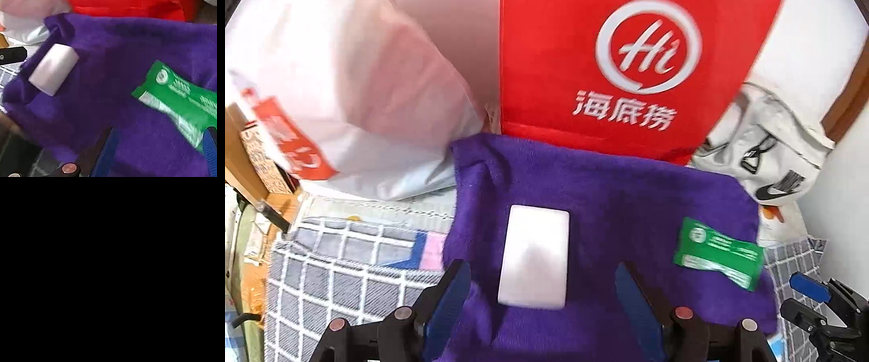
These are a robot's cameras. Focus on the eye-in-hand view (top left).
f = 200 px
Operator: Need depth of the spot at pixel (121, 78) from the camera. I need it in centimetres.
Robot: 26.8 centimetres
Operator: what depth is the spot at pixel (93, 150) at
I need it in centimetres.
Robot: 9.3 centimetres
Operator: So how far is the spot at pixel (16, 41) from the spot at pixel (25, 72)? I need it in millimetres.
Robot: 215 millimetres
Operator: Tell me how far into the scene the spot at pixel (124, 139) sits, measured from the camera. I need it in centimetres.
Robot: 21.7 centimetres
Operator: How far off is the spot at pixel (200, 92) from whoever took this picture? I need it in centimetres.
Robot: 18.5 centimetres
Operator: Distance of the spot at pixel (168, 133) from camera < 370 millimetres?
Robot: yes
